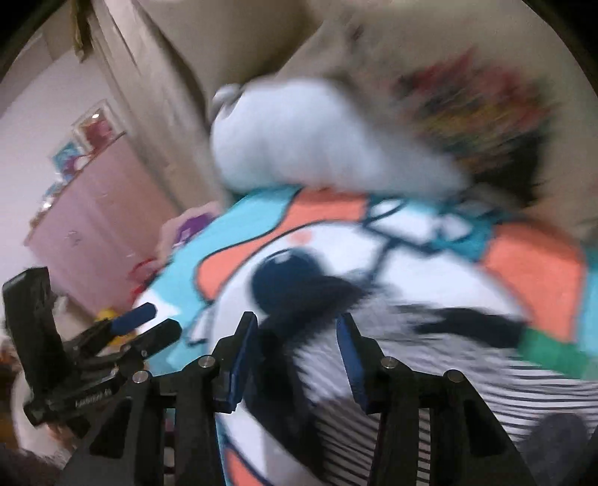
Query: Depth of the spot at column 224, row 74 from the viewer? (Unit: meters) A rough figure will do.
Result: 0.28 meters.
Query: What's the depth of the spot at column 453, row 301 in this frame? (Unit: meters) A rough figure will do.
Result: 0.15 meters.
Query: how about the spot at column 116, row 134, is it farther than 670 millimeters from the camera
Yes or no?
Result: Yes.
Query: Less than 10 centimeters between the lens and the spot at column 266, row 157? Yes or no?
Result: No.
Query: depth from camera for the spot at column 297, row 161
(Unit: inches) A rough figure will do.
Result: 11 inches.
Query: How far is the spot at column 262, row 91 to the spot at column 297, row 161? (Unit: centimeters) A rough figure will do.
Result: 12 centimeters.
